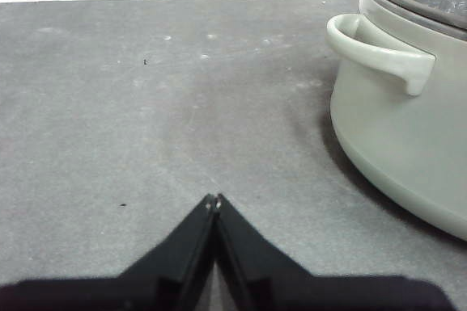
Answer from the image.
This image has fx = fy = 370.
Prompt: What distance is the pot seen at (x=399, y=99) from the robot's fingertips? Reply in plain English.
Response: Distance from the claw tips to the pot seen at (x=399, y=99) is estimated at 5.8 inches.

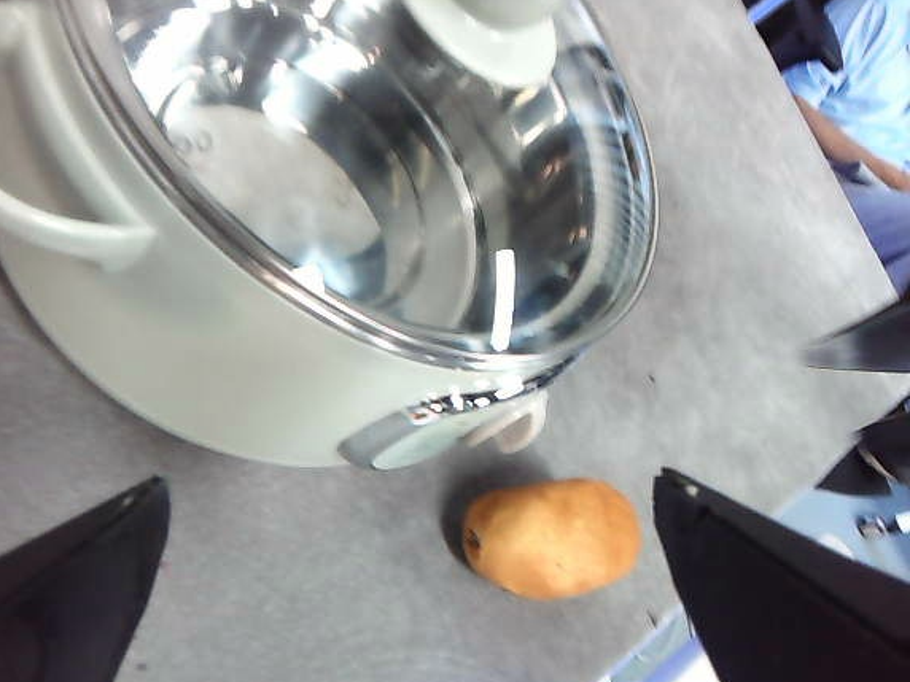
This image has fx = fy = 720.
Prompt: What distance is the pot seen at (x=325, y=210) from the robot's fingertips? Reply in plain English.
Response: Distance from the claw tips to the pot seen at (x=325, y=210) is estimated at 10.8 inches.

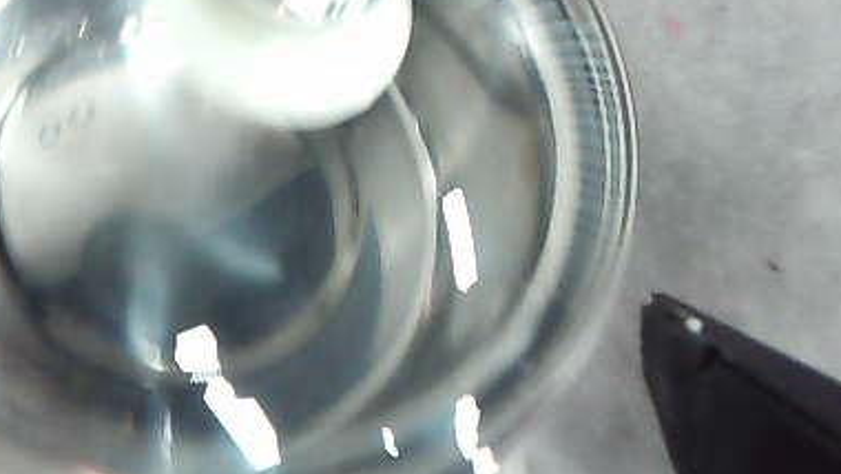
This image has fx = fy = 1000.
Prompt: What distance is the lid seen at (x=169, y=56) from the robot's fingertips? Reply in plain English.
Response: Distance from the claw tips to the lid seen at (x=169, y=56) is estimated at 4.9 inches.

